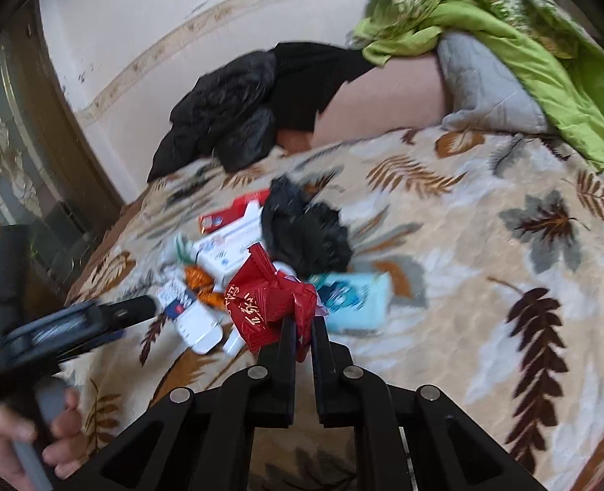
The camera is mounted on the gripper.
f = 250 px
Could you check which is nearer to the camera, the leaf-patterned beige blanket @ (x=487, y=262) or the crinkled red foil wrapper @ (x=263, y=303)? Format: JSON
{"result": "crinkled red foil wrapper"}

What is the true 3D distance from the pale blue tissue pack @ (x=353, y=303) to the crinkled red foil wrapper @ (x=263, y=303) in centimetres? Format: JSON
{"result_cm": 7}

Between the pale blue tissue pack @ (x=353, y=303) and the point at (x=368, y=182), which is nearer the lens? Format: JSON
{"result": "pale blue tissue pack @ (x=353, y=303)"}

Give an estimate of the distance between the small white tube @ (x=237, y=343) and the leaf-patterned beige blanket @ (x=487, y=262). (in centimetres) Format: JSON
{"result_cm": 24}

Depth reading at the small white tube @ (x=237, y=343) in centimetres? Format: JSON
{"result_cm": 19}

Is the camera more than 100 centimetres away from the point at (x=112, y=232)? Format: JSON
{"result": false}

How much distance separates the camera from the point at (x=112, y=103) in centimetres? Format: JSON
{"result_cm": 74}

